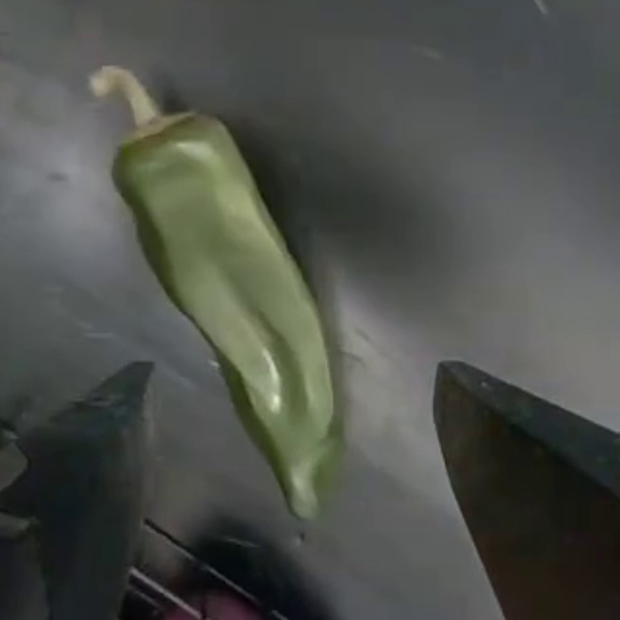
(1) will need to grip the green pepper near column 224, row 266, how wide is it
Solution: 4 cm.
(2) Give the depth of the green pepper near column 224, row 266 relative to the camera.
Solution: 18 cm.
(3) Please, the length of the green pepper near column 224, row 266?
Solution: 14 cm.
